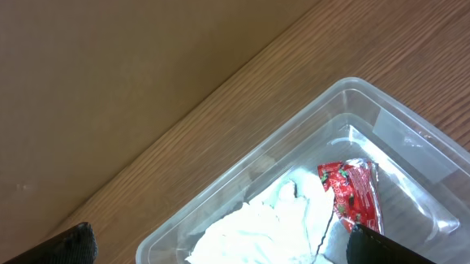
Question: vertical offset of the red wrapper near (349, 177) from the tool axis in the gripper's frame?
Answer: 3.8 inches down.

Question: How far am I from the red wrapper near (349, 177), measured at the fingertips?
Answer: About 10.4 inches.

